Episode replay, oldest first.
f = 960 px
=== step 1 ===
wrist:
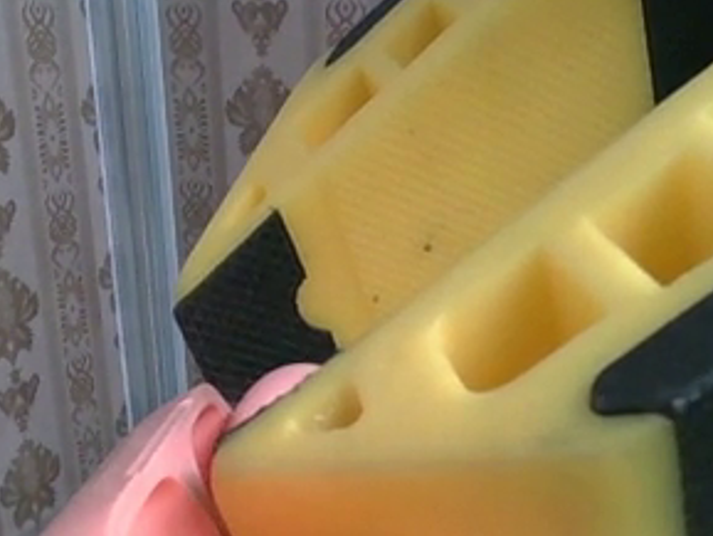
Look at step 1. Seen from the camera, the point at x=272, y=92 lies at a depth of 75.3 centimeters.
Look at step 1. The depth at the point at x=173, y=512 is 7.1 centimeters.
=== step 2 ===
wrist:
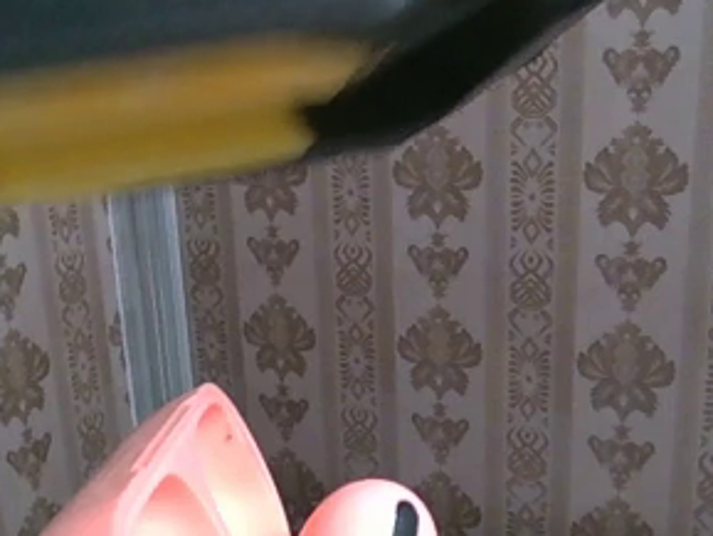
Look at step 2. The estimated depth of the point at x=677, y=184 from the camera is 63.8 centimeters.
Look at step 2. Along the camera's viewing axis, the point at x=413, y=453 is 76.3 centimeters out.
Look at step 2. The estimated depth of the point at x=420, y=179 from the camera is 71.5 centimeters.
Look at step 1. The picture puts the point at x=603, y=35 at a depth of 10.4 centimeters.
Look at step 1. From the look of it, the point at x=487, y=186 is 10.6 centimeters from the camera.
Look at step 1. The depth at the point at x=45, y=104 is 73.1 centimeters.
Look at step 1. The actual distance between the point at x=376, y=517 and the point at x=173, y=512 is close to 1.6 centimeters.
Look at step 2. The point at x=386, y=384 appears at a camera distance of 76.1 centimeters.
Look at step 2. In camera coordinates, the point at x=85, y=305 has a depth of 77.8 centimeters.
